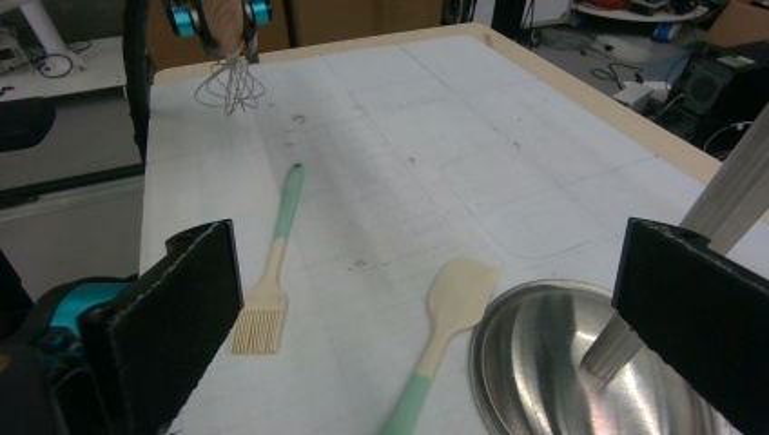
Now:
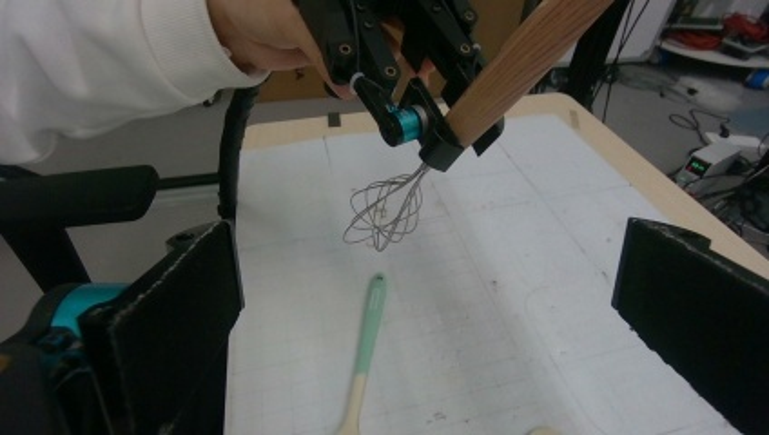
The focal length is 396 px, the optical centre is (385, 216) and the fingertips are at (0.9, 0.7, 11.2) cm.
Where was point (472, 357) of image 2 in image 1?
[391, 217]
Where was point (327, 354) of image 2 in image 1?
[245, 230]
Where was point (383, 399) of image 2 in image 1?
[303, 257]
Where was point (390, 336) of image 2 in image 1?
[310, 209]
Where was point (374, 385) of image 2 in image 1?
[294, 247]
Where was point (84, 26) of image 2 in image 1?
out of view
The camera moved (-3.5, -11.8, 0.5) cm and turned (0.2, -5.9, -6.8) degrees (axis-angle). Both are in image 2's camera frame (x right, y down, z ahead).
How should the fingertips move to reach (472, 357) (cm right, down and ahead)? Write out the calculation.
Same point in image 1: (391, 217)
Lens distortion: small
Corrected for the turn = (391, 217) rotated by (-0.2, 5.9, 6.8) degrees = (432, 222)
Disparity in y = 222 - 357 = -135 px
Pixels from centre = 222 - 216 = 6 px
Depth = (focal length * move down - pixels from centre * move ahead) / disparity = (396 * (-11.8) - 6 * 0.5) / (-135) = (-4672.8 - 3) / (-135) = -4675.8 / (-135) = 34.6 cm
Right of the camera ~ 7.7 cm
Down from the camera ~ 12.5 cm
Offset = (right, down, depth) - fingertips = (7.7, 12.5, 34.6) - (0.9, 0.7, 11.2) = (6.8, 11.8, 23.4) cm
If I closed now, would that point be between the fingertips? no
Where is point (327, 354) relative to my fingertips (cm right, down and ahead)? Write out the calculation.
Same point in image 1: (245, 230)
Lens distortion: small
Corrected for the turn = (245, 230) rotated by (-0.2, 5.9, 6.8) degrees = (289, 217)
Disparity in y = 217 - 354 = -137 px
Pixels from centre = 217 - 216 = 1 px
Depth = (focal length * move down - pixels from centre * move ahead) / disparity = (396 * (-11.8) - 1 * 0.5) / (-137) = (-4672.8 - 0.5) / (-137) = -4673.3 / (-137) = 34.1 cm
Right of the camera = (x - centre x) * depth / focal length = (327 - 385) * 34.1 / 396 = -5.0 cm
Down from the camera = (y - centre y) * depth / focal length = (354 - 216) * 34.1 / 396 = 11.9 cm
Offset = (right, down, depth) - fingertips = (-5.0, 11.9, 34.1) - (0.9, 0.7, 11.2) = (-5.9, 11.2, 22.9) cm
If I closed now, would that point be between the fingertips? no
